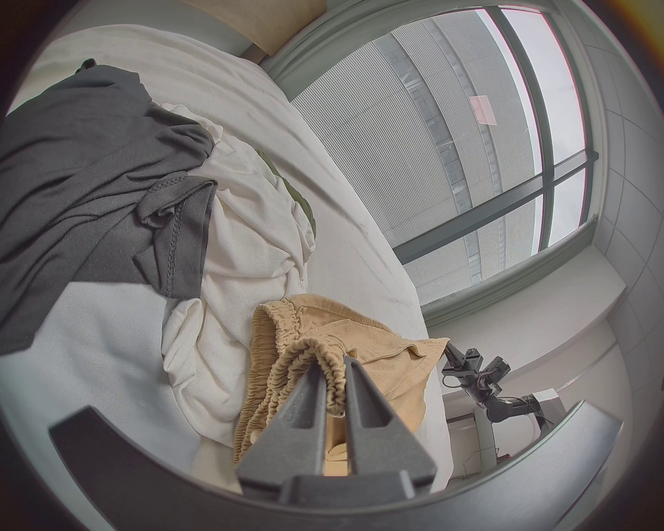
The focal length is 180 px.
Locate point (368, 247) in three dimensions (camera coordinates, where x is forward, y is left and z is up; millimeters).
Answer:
(617, -130, 65)

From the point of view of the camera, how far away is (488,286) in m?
1.386

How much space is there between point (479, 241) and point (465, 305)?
2.422 feet

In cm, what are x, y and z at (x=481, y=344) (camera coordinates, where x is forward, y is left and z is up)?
(141.7, -155.6, -81.1)

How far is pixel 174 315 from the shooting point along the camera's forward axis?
0.255 ft

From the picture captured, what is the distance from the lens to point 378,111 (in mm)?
825

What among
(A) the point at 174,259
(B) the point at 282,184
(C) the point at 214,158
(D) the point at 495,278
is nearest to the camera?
(A) the point at 174,259

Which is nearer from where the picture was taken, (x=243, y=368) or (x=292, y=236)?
(x=243, y=368)

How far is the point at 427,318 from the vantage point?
172.8 cm

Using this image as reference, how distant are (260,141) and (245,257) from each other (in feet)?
0.914

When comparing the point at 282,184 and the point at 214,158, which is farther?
the point at 282,184

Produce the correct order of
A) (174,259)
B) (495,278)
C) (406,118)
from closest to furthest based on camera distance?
(174,259)
(406,118)
(495,278)

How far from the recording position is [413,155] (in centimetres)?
98.2

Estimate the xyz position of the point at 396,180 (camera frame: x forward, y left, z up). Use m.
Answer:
(1.100, -0.435, 0.579)

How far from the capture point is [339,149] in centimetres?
97.8

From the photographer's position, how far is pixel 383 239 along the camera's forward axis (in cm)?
106.6

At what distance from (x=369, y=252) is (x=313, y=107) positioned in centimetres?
92.2

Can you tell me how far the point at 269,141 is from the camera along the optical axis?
1.018 feet

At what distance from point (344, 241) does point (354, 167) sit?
0.845 metres

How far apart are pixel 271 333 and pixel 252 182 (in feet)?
0.424

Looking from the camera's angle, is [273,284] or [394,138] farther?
[394,138]

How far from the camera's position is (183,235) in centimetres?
9.6

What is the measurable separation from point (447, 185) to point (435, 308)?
1162 mm
